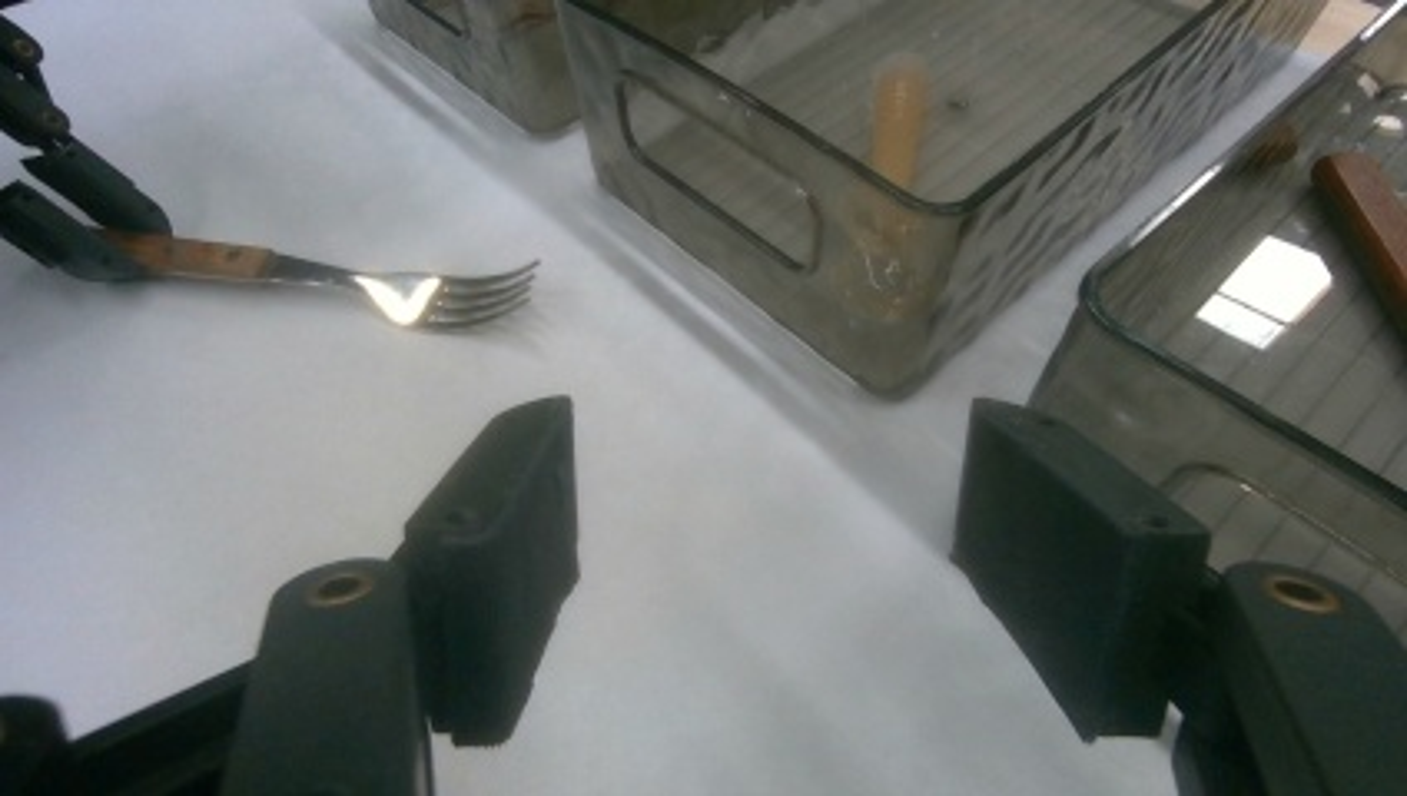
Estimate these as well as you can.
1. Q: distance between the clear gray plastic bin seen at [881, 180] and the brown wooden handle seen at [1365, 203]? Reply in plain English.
About 18.8 cm, straight-line.
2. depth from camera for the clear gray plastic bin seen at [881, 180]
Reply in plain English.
The clear gray plastic bin seen at [881, 180] sits about 16.0 cm away.
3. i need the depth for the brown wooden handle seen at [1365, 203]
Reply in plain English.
About 23.0 cm from the camera.
